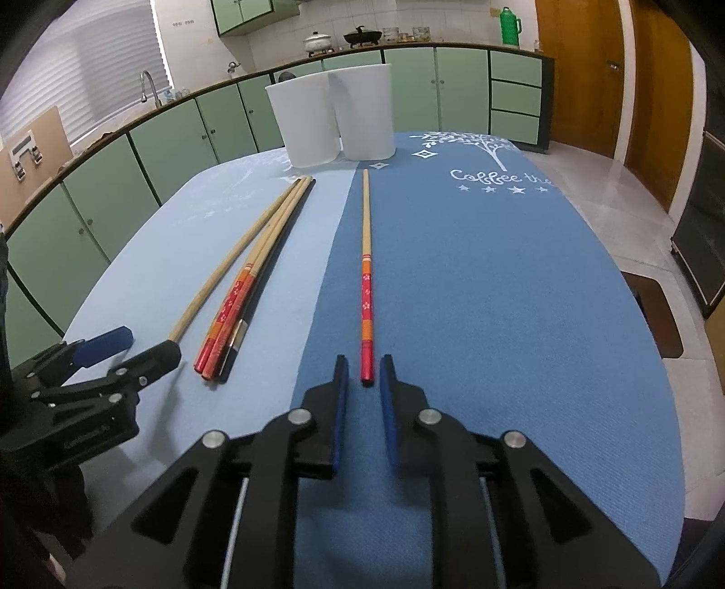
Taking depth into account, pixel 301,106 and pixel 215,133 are 162.0 cm apart.
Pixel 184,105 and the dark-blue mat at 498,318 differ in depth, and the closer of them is the dark-blue mat at 498,318.
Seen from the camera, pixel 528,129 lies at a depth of 147.1 cm.
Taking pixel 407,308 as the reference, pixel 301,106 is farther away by 11.2 cm.
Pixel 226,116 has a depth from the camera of 141.1 cm.
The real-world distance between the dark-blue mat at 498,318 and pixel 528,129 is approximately 211.5 cm.
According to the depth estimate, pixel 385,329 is 15.0 cm from the camera.
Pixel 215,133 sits 136.5 cm from the camera.
